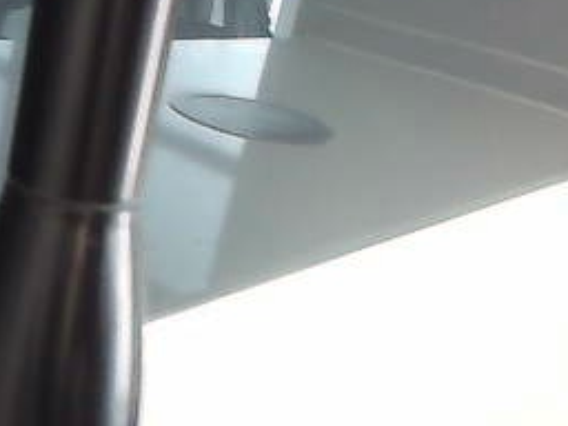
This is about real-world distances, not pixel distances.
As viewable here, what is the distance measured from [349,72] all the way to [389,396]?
0.14m

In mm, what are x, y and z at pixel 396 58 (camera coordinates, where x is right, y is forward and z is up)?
(48, 449, 67)

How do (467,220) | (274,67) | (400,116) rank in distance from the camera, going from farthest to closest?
(467,220)
(400,116)
(274,67)

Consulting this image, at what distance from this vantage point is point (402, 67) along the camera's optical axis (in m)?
0.46

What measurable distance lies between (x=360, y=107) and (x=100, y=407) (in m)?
0.28

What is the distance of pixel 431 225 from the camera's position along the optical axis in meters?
0.54

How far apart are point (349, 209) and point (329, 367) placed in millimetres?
71

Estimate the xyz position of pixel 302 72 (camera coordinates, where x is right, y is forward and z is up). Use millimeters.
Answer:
(7, 389, 54)

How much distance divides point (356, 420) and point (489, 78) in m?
0.21

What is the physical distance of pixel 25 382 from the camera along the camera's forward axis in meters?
0.17

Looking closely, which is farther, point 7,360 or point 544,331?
point 544,331

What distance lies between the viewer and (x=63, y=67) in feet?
0.52

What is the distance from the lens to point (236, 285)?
1.291 ft

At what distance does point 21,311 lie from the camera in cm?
16.7

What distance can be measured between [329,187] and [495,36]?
6.02 inches

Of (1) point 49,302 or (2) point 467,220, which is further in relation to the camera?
(2) point 467,220

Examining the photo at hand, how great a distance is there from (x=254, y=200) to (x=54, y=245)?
0.22 m

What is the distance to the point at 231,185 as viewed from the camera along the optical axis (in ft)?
1.22

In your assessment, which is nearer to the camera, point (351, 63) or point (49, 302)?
point (49, 302)

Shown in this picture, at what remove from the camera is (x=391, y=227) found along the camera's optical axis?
502 millimetres

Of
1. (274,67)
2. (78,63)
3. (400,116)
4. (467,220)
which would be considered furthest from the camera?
(467,220)

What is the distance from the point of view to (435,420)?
446 mm

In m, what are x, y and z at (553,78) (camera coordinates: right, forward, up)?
(0.157, 0.624, 0.079)
